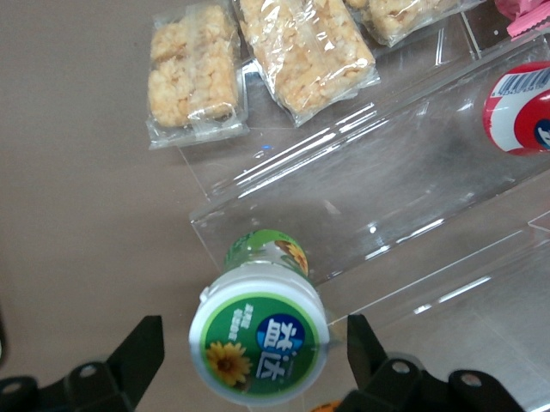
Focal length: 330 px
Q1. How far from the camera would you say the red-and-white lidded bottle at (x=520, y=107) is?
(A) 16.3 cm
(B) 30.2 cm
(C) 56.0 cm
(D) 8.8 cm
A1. A

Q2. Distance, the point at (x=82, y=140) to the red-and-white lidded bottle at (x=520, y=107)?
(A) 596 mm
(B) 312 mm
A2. B

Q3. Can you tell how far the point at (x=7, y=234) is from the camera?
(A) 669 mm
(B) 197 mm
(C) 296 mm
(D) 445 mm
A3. C

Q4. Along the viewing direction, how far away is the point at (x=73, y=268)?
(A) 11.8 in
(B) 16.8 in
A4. A

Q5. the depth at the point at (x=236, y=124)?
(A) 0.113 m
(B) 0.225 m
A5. B

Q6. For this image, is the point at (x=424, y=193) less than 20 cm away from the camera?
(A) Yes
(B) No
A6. B

